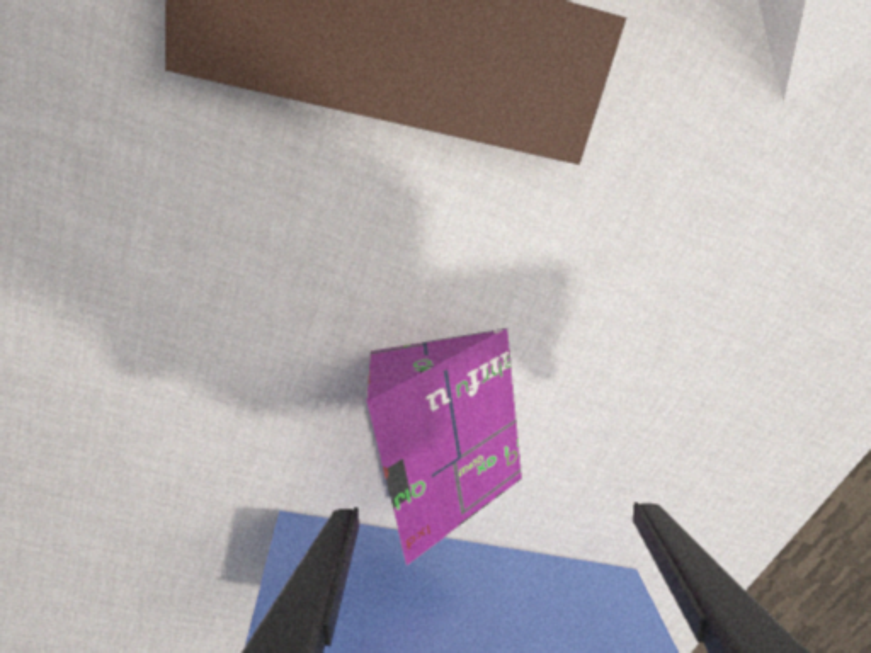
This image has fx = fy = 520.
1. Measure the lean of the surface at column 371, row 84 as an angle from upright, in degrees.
90
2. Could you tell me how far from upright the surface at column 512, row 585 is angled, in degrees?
0
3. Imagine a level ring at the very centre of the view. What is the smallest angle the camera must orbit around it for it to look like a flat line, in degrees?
65
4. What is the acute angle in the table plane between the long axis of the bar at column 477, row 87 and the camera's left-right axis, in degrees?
12
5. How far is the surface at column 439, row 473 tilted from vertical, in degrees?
56
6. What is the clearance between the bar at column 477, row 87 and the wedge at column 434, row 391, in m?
0.052
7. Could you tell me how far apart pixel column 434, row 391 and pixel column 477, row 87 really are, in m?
0.082
